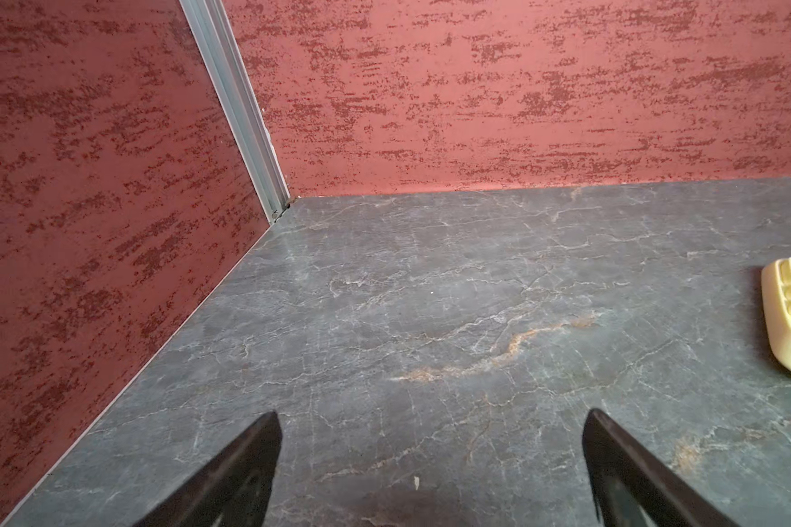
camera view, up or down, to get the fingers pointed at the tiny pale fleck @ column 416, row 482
down
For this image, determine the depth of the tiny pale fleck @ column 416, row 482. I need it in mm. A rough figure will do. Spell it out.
one hundred seventy-five millimetres
